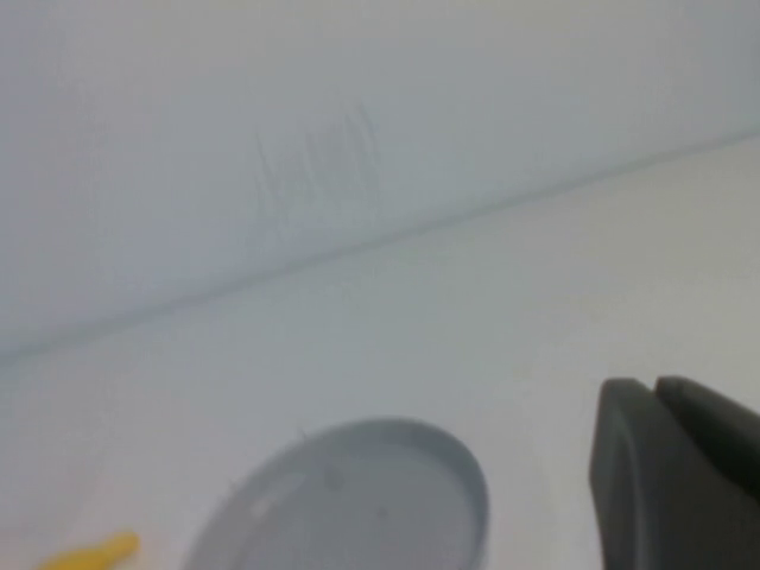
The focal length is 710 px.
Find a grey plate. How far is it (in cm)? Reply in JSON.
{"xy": [384, 493], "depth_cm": 40.3}
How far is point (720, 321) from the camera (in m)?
0.464
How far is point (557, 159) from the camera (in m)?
0.694
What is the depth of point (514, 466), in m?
0.403
